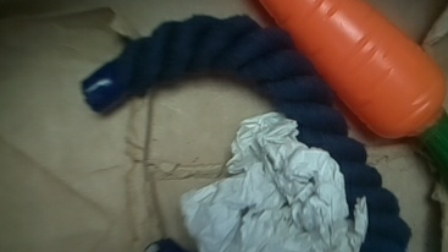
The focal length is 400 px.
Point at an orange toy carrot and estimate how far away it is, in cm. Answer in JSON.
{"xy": [339, 31], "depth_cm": 12.3}
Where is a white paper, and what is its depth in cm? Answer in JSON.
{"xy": [280, 208], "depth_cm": 11.5}
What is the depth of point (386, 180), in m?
0.15
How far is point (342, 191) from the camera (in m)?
0.11
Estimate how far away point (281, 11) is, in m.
0.13
